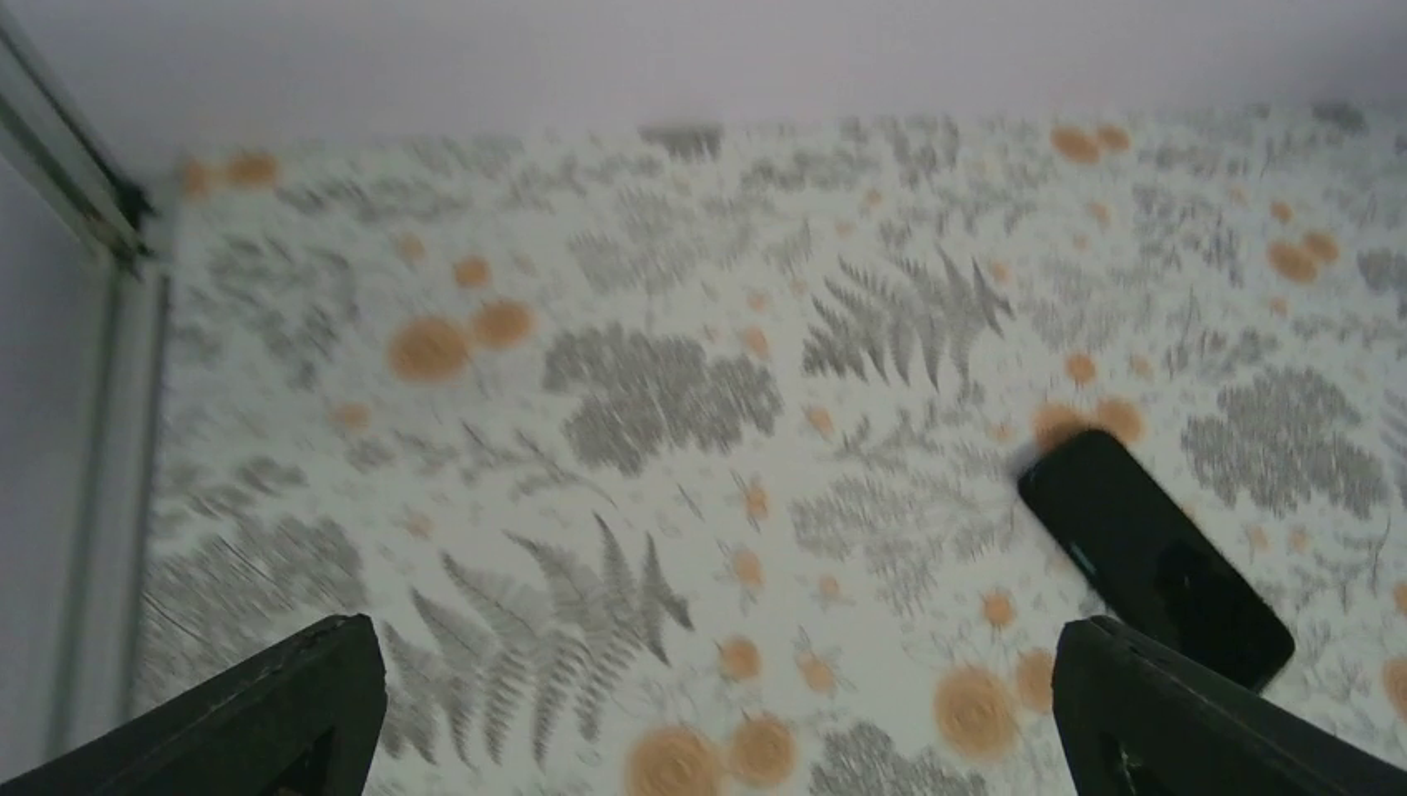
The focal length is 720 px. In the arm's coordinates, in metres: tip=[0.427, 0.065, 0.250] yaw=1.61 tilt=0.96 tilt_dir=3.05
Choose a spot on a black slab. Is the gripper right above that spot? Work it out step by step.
Black slab: at (1153, 556)
Going straight down, the gripper lands at: (620, 751)
Gap right in the image ≈ 0.281 m
Gap up in the image ≈ 0.094 m
Image right, in the arm's axes = (cos(yaw), sin(yaw)) = (cos(1.61), sin(1.61)) = (-0.039, 0.999)
Image up, in the arm's axes = (-sin(yaw), cos(yaw)) = (-0.999, -0.039)
Move = gap right × image right + gap up × image up = 0.281 × (-0.039, 0.999) + 0.094 × (-0.999, -0.039) = (-0.105, 0.277) m
Target = tip + move = (0.427, 0.065) + (-0.105, 0.277) = (0.322, 0.342) m
Distance to move = √((-0.105)² + 0.277²) = 0.296 m
Lined up (within 0.02 m)? 0.296 ≥ 0.02, so no
